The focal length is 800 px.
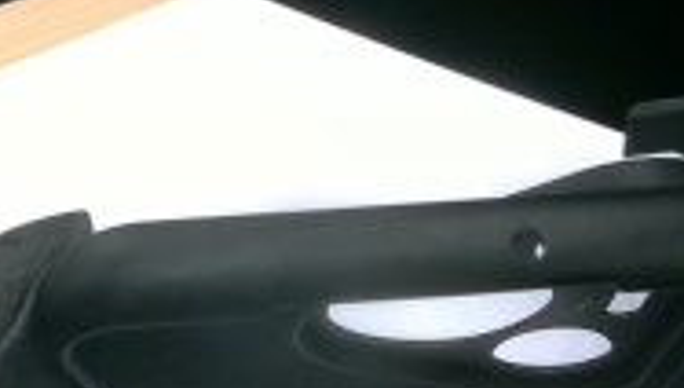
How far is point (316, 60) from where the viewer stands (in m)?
0.56

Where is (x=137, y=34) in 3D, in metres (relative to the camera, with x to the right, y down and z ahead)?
(-0.140, -0.109, 0.542)

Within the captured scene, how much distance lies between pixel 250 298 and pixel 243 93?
1.425ft

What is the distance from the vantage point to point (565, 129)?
1.799 ft

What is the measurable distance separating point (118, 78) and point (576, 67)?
717 millimetres

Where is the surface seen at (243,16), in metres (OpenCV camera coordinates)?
(-0.075, -0.133, 0.598)

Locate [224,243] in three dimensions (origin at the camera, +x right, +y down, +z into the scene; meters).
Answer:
(-0.012, 0.005, 0.079)

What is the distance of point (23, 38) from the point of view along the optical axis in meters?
0.55

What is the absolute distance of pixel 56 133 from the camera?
0.43 m

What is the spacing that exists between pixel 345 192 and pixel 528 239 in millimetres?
360

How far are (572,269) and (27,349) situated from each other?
0.179 feet

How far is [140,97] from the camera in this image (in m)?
0.47

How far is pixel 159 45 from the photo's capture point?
0.53 metres

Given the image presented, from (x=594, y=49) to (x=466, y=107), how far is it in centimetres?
54.3

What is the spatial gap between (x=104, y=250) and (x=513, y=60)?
1.07 m

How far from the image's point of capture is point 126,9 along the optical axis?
2.036 feet

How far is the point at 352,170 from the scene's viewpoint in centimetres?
45.5

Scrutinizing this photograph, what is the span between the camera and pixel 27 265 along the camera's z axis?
0.08 m
